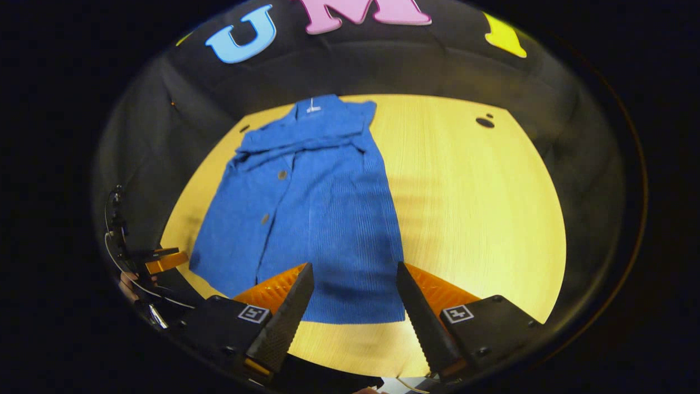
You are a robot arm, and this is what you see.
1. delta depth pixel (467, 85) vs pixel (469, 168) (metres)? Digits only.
0.086
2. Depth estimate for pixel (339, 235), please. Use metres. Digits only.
0.249
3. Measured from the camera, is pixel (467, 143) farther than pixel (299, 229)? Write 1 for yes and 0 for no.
1
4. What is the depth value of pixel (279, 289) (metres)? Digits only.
0.101
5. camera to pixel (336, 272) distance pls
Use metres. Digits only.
0.216
